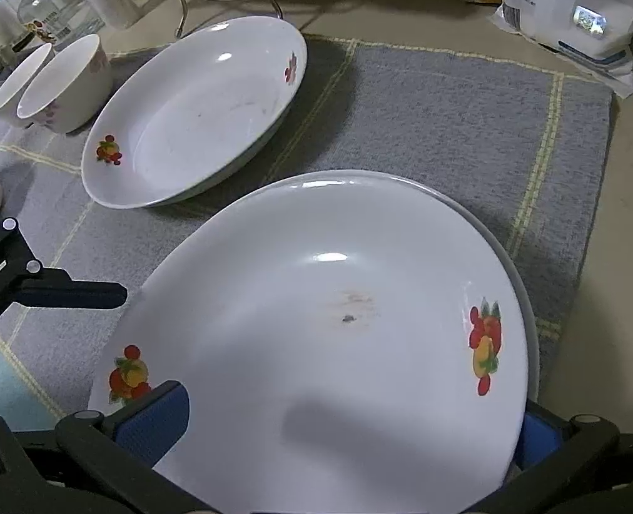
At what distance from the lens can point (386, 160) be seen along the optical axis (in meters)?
0.25

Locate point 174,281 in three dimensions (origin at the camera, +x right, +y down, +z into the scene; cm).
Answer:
(-6.1, 1.0, 19.3)

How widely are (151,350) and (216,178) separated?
10.6 centimetres

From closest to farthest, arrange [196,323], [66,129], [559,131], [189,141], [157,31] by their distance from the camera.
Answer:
[196,323] < [559,131] < [189,141] < [66,129] < [157,31]

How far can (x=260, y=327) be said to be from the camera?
7.32 inches

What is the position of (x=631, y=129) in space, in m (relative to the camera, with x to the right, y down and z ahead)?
(0.170, -0.072, 0.204)

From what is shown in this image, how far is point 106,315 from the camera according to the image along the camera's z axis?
0.27m

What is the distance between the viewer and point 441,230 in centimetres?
15.3

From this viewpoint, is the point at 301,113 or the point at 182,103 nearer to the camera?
the point at 301,113

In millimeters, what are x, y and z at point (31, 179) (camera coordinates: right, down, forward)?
(-282, -80, 394)

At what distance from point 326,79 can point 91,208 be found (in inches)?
7.74

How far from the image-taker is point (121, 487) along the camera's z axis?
61 mm

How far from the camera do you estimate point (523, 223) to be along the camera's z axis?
19.9cm

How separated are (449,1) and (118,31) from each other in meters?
0.41

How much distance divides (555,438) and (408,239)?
3.62 inches

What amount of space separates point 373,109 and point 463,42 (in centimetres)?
8.3

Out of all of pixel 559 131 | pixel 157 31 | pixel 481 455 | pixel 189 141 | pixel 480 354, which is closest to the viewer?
pixel 481 455

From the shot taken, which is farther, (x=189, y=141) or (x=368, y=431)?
(x=189, y=141)

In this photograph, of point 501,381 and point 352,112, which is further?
point 352,112

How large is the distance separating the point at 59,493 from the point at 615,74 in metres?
0.30

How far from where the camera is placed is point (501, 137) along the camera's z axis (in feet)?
0.75

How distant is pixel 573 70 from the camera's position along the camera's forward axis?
0.23 metres

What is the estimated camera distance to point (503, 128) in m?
0.23
